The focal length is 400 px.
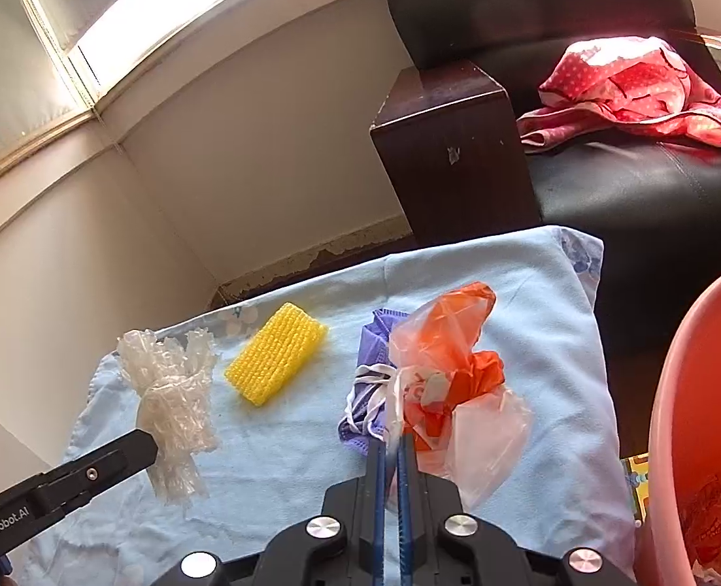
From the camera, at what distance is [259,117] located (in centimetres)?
113.3

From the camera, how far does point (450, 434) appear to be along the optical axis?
0.394ft

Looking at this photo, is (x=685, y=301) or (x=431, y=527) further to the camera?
(x=685, y=301)

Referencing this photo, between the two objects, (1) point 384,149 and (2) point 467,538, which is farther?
(1) point 384,149

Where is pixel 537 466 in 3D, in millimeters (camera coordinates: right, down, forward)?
(77, 74, 150)

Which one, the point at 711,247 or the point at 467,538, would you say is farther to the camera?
the point at 711,247

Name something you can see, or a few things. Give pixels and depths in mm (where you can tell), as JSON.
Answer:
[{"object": "black armchair", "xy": [648, 175], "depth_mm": 478}, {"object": "wrap", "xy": [171, 410], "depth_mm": 182}, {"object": "mask", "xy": [370, 384], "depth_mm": 215}, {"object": "net", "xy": [276, 358]}, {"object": "dark wooden side block", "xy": [452, 149], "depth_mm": 475}, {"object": "red garment", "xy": [635, 90], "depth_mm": 569}]

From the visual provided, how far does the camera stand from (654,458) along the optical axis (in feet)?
0.32

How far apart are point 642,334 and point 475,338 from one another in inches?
23.64

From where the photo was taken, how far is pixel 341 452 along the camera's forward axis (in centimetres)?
21.3

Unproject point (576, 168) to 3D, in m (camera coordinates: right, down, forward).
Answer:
(0.339, -0.211, 0.560)

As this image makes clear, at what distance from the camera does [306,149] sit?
1203 mm

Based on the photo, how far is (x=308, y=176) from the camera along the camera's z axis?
1.27 metres

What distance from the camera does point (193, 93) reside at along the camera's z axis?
1.08m

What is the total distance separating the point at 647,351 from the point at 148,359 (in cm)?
72.0

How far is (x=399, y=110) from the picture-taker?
1.709 ft

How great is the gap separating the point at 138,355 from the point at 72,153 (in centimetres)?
121.4

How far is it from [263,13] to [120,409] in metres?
1.06
